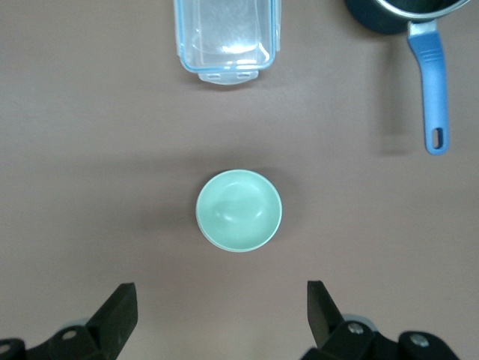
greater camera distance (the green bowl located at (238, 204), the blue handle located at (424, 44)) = The green bowl
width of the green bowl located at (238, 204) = 13.5cm
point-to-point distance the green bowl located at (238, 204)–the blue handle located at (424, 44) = 34.9cm
